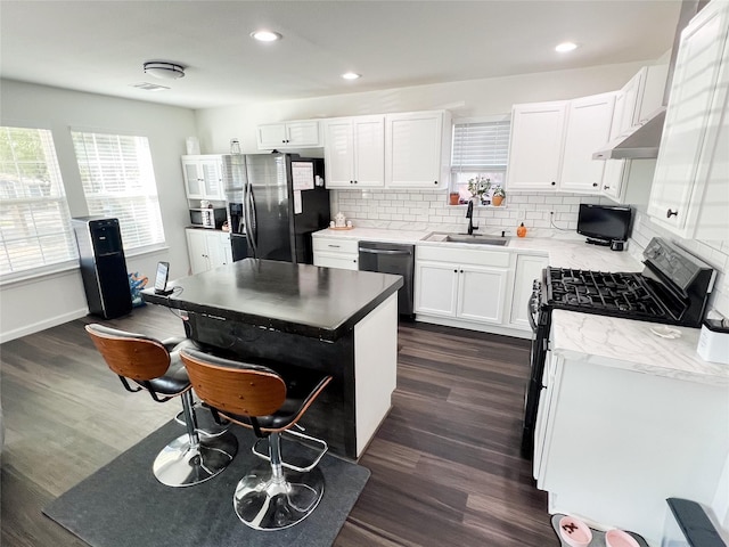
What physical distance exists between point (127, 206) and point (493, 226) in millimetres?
4591

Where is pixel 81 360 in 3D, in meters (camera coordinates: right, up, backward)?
(-2.59, -0.80, -3.29)

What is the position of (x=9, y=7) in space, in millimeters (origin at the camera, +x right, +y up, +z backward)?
(-1877, 1407, -1901)

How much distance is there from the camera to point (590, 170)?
10.0ft

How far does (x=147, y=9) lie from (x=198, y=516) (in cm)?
267

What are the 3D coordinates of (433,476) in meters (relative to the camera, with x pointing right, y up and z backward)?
(0.38, -1.13, -2.00)

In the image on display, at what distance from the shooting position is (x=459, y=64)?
309 centimetres

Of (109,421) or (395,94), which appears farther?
(395,94)

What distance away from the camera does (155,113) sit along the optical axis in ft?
15.9

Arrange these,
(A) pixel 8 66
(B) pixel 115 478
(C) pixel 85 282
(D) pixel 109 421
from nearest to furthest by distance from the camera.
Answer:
(B) pixel 115 478 < (D) pixel 109 421 < (A) pixel 8 66 < (C) pixel 85 282

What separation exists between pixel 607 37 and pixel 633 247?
5.24 feet

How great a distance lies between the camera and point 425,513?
5.86 feet

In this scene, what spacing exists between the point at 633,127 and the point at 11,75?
514cm

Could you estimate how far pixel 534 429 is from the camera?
2.06 meters

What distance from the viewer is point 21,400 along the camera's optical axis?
8.96 ft

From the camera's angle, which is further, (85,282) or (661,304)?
(85,282)

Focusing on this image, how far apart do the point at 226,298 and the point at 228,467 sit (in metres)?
0.98

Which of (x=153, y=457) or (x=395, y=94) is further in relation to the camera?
(x=395, y=94)

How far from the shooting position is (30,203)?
3752 millimetres

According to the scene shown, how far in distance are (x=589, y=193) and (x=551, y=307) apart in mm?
1755

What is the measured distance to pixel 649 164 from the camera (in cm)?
232

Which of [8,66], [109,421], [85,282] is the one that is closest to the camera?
[109,421]

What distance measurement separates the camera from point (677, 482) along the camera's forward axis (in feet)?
4.93
